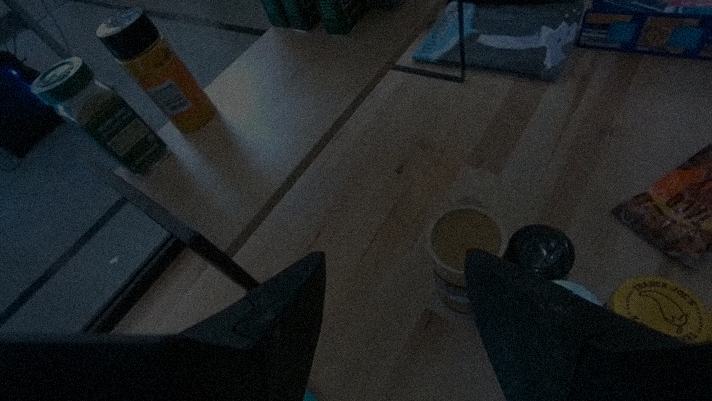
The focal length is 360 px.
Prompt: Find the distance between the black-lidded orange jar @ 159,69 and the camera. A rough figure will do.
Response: 327 millimetres

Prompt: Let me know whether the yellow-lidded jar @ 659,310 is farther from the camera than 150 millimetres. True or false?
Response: True

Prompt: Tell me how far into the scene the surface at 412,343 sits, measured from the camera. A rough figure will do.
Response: 343 millimetres

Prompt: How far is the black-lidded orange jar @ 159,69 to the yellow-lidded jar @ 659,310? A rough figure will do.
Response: 424 millimetres

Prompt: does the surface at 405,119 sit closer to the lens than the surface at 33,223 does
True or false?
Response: True

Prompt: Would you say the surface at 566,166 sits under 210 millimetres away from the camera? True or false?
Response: False

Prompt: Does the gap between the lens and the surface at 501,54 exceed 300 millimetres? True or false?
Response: True

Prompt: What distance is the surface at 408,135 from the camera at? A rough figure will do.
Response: 493 millimetres

